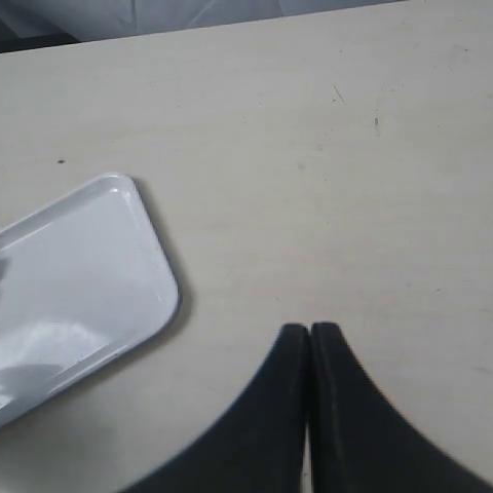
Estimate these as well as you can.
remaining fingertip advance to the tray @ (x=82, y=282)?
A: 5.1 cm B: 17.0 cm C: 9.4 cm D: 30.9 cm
D
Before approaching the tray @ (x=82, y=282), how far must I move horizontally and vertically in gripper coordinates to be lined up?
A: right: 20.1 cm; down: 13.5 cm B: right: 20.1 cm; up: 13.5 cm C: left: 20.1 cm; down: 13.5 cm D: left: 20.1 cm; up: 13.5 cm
C
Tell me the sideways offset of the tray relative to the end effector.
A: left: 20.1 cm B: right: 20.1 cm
A
